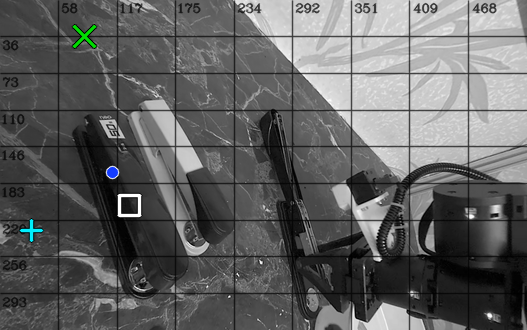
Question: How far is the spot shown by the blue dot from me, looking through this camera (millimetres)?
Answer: about 201 millimetres

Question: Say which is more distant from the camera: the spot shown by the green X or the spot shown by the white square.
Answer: the spot shown by the green X

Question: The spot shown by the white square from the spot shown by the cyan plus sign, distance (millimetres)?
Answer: about 73 millimetres

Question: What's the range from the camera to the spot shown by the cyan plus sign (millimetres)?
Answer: about 183 millimetres

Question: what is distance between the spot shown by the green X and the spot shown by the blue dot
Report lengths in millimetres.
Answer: about 160 millimetres

